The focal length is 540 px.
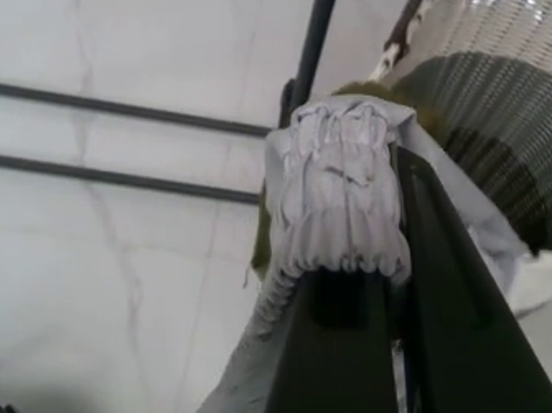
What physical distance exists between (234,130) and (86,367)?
0.455 metres

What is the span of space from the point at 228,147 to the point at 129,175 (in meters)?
0.176

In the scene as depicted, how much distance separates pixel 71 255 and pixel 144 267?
4.33 inches

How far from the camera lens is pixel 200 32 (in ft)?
3.634

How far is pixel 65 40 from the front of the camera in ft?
3.473

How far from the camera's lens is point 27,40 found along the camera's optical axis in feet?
3.437

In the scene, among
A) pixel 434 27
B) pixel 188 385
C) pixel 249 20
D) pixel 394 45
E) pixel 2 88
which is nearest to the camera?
pixel 394 45

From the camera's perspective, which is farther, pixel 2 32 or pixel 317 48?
pixel 2 32

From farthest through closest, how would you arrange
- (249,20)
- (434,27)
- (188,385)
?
1. (249,20)
2. (188,385)
3. (434,27)

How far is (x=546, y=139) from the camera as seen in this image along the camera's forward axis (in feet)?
2.592

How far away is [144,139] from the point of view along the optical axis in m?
0.969

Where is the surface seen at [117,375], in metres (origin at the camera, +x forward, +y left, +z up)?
(0.788, 0.218, -0.236)

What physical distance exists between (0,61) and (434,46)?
78.6cm

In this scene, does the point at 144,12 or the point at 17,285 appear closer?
the point at 17,285

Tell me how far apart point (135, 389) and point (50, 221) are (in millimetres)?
300

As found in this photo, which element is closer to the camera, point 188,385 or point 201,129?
point 188,385

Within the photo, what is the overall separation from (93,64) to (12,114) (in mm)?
170

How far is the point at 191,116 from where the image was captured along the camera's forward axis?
0.994 metres

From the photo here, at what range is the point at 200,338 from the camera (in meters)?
0.821

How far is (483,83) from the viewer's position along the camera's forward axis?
0.762 metres

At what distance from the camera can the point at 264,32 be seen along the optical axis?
112.9 cm

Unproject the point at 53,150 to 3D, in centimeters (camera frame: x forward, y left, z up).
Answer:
(94.2, 37.1, 9.6)

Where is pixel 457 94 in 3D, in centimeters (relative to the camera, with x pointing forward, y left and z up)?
(77.9, -27.4, 16.9)
